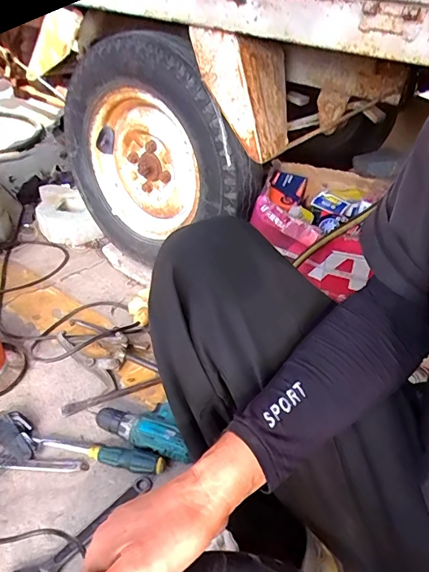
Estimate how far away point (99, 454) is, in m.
0.710
